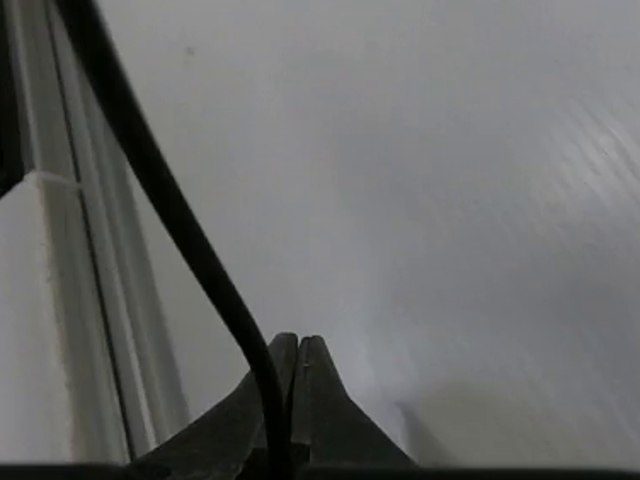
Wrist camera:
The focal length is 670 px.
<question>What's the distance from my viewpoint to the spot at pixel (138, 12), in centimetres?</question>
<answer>29.7 centimetres</answer>
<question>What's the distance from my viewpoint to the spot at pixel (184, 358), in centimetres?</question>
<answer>20.8 centimetres</answer>
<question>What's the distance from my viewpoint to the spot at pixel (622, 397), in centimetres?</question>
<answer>12.9 centimetres</answer>
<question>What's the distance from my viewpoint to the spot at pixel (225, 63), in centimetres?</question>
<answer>24.6 centimetres</answer>
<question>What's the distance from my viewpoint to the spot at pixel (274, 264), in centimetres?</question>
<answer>19.7 centimetres</answer>
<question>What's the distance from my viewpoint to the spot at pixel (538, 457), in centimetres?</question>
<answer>13.5 centimetres</answer>
